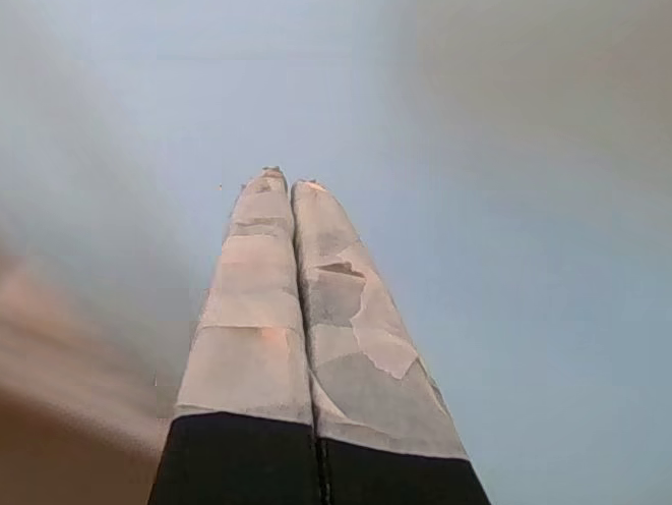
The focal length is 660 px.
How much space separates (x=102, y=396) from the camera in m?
0.956

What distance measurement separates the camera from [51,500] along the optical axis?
3.078 ft

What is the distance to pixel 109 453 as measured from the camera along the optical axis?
975mm

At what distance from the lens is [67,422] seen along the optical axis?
3.303 feet

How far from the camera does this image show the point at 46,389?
967 mm

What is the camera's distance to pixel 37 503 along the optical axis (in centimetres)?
93.7
